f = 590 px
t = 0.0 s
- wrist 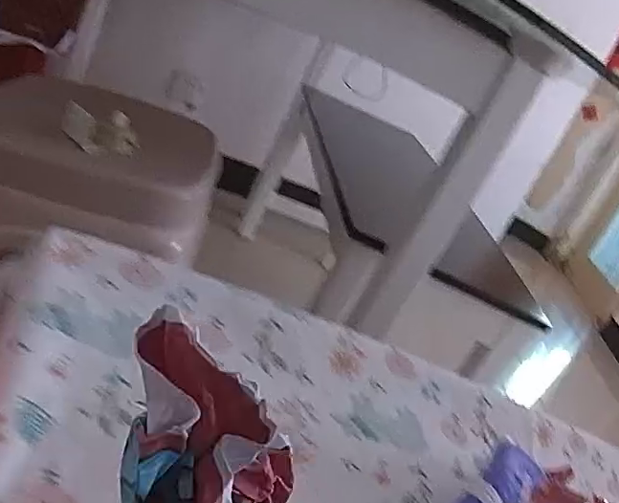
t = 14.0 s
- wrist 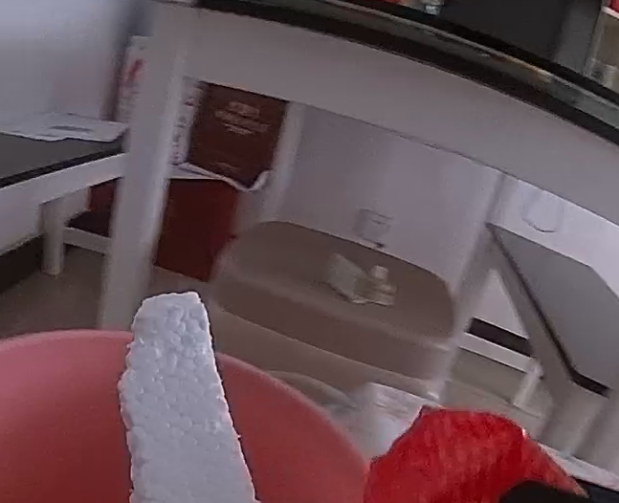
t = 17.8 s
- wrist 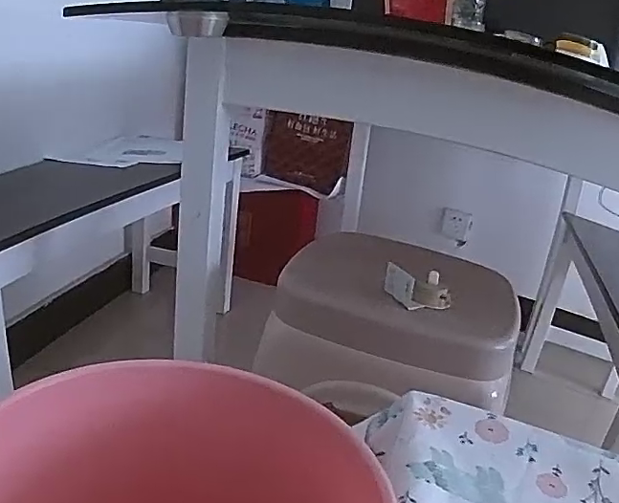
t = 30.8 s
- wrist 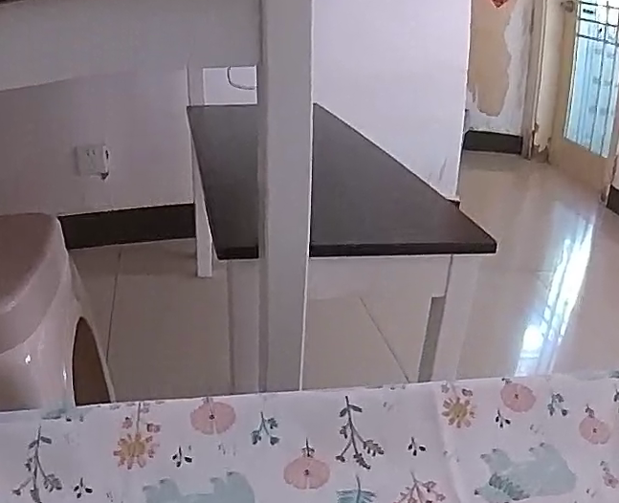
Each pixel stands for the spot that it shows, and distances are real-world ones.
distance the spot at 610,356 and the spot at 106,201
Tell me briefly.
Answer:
Approximately 145.3 centimeters.
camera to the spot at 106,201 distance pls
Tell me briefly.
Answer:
That's 167.1 centimeters.
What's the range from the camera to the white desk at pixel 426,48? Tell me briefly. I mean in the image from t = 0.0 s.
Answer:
It's about 52.8 centimeters away.
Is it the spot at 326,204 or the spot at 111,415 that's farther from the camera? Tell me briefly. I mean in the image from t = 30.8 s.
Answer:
That would be the spot at 326,204.
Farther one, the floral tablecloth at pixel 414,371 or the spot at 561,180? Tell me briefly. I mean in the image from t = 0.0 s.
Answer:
Farther: the spot at 561,180
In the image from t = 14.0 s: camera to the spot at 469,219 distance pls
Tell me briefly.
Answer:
Estimated at 176.9 centimeters.
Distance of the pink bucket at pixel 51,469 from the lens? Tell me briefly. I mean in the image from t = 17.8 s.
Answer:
Around 29.5 centimeters.
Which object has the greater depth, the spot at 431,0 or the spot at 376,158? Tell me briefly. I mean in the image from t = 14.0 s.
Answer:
The farther one is the spot at 376,158.
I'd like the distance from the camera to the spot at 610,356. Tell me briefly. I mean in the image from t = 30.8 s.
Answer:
It's about 137.6 centimeters away.
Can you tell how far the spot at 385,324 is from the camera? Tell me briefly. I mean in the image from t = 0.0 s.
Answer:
I'd say 66.7 centimeters.
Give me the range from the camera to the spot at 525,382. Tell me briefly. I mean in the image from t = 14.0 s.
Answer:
160.5 centimeters.
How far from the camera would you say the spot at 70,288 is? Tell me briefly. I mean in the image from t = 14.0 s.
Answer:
149.0 centimeters from the camera.
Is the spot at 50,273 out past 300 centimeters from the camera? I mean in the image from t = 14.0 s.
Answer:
no
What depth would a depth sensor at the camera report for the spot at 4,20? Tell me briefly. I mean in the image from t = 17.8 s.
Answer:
Depth: 99.5 centimeters.
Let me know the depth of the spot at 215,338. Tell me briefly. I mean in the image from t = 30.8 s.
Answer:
The depth is 128.8 centimeters.
